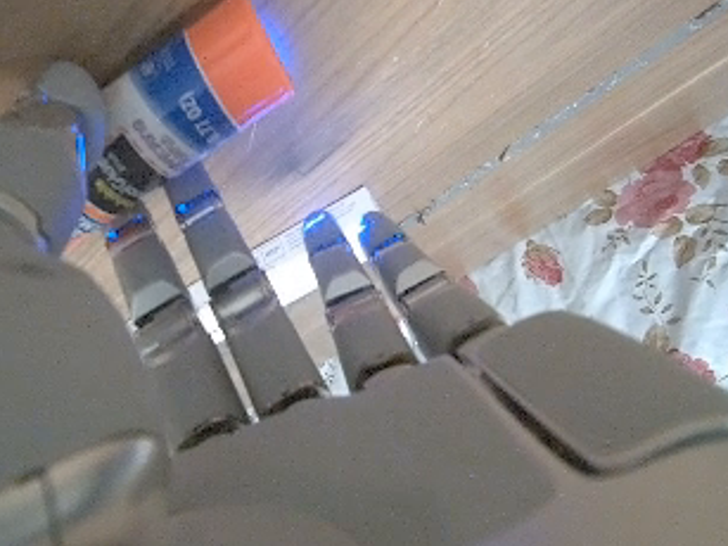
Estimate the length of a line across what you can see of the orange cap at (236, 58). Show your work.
Physical size ~ 1.8 cm
Endpoints: (204, 75), (272, 41)
Size in the image = sqrt((272 - 204)**2 + (75 - 41)**2) = 76 px
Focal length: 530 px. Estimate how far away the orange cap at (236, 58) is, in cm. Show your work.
Depth = focal length * physical size / size in the image = 530 * 1.8 / 76 = 12.6 cm
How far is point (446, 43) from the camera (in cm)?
19.2
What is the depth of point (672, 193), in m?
0.476
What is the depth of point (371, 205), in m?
0.264
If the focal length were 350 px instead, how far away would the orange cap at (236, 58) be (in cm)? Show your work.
Depth = focal length * physical size / size in the image = 350 * 1.8 / 76 = 8.3 cm
